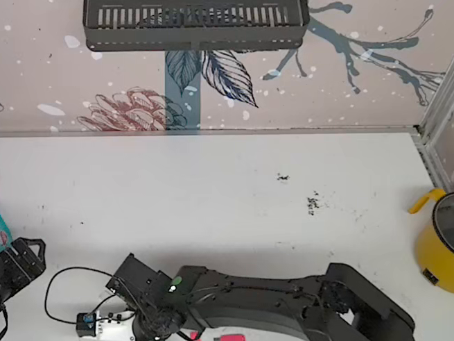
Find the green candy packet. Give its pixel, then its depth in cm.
(2, 227), 103.6 cm
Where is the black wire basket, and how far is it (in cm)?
(175, 12), 108.1 cm
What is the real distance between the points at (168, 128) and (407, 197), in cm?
57.1
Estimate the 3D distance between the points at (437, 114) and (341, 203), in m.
0.360
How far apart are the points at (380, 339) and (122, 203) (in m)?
0.664
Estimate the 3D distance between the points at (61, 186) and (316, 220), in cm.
56.4
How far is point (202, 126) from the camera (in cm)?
126.3
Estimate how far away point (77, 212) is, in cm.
110.4
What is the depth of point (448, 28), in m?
1.058
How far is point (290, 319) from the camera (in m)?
0.542
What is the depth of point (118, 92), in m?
1.199
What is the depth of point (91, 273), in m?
0.721
